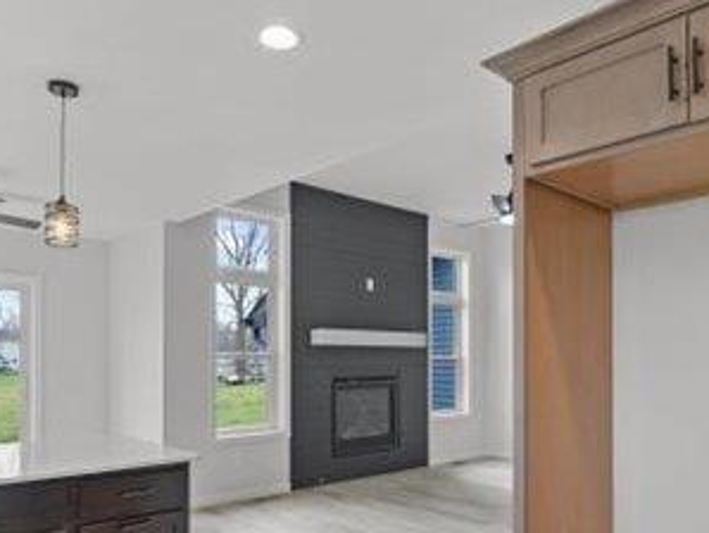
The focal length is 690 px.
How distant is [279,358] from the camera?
6770mm

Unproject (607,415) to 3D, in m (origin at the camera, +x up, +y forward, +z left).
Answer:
(-0.55, 2.39, -0.92)

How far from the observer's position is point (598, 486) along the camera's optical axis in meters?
2.32

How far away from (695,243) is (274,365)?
5.00m

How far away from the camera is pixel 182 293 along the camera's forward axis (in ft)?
19.9

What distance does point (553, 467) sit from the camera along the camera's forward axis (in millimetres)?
2110

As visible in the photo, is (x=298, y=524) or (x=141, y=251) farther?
(x=141, y=251)

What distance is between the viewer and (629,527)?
7.68 feet

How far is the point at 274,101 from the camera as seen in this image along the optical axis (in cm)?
348

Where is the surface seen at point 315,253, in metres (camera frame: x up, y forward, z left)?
(0.09, 7.10, 0.38)

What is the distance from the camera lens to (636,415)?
2366 millimetres

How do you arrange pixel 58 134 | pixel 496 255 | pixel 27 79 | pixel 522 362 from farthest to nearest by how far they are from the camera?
pixel 496 255
pixel 58 134
pixel 27 79
pixel 522 362

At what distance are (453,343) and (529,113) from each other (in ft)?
22.6

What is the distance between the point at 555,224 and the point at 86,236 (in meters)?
5.27

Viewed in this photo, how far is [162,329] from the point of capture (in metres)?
5.89

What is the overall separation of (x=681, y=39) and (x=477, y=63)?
1.30 metres

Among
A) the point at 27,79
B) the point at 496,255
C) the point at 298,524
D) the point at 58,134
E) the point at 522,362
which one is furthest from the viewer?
the point at 496,255

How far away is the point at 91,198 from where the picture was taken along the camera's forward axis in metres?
5.20

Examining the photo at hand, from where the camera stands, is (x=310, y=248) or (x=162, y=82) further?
(x=310, y=248)

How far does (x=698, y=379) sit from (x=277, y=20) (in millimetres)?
1958

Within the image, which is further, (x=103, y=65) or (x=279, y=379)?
(x=279, y=379)

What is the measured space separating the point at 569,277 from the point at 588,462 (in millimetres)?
651

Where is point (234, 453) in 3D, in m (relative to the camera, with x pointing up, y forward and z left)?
(-1.74, 6.19, 1.09)
